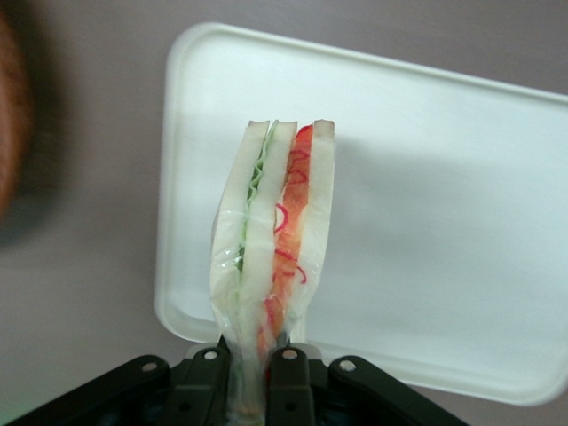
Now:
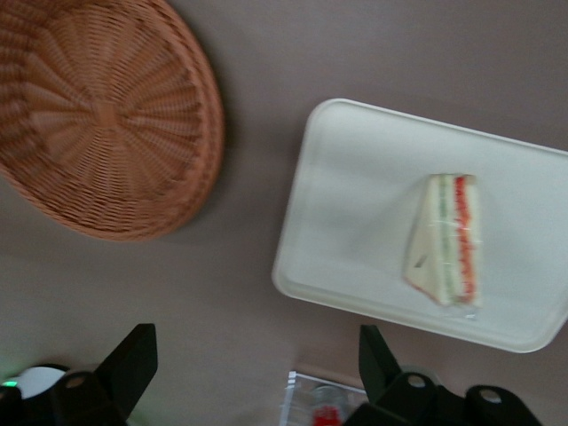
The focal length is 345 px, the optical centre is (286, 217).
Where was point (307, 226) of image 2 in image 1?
[196, 235]
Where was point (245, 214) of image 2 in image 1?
[103, 220]
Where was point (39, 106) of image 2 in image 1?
out of view
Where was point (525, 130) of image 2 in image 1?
[509, 67]
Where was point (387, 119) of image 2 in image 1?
[293, 58]
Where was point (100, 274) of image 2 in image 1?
out of view
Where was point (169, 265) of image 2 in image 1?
[9, 302]
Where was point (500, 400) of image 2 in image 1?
on the gripper
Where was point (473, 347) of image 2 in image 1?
[453, 396]
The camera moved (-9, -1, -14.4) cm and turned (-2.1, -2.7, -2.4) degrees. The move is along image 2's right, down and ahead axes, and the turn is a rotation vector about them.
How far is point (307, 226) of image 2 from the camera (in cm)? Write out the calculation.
Same point in image 1: (196, 235)
Lens distortion: small
With the camera's turn undone = (196, 235) rotated by (2.1, 2.7, 2.4) degrees = (213, 219)
Shift in x = 213 − 307 = -94 px
Pixels from centre = 213 − 286 = -73 px
Depth = (focal length × move right − pixels from centre × move ahead) ÷ shift = (345 × (-9) − (-73) × (-14.4)) ÷ (-94) = (-3105 − 1051.2) ÷ (-94) = -4156.2 ÷ (-94) = 44.2 cm
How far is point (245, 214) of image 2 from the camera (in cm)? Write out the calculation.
Same point in image 1: (103, 220)
Lens distortion: small
With the camera's turn undone = (103, 220) rotated by (2.1, 2.7, 2.4) degrees = (124, 200)
Shift in x = 124 − 245 = -121 px
Pixels from centre = 124 − 286 = -162 px
Depth = (focal length × move right − pixels from centre × move ahead) ÷ shift = (345 × (-9) − (-162) × (-14.4)) ÷ (-121) = (-3105 − 2332.8) ÷ (-121) = -5437.8 ÷ (-121) = 44.9 cm
